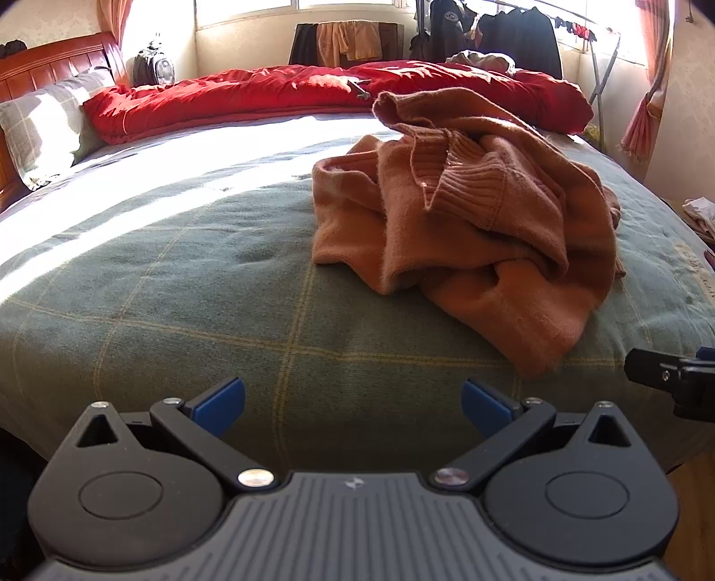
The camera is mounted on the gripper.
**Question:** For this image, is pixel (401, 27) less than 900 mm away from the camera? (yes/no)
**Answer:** No

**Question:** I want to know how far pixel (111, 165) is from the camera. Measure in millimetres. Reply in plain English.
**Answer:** The z-distance from the camera to pixel (111, 165) is 625 mm.

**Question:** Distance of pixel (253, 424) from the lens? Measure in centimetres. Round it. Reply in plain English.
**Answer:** Looking through the camera, pixel (253, 424) is about 20 cm away.

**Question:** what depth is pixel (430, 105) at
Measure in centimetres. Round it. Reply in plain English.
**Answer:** From the viewpoint of this photo, pixel (430, 105) is 26 cm away.

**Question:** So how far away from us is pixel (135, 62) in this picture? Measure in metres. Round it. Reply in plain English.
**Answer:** Pixel (135, 62) sits 1.21 m from the camera.

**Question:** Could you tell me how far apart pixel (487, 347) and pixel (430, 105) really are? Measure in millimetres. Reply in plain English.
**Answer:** Straight-line distance, pixel (487, 347) to pixel (430, 105): 215 mm.

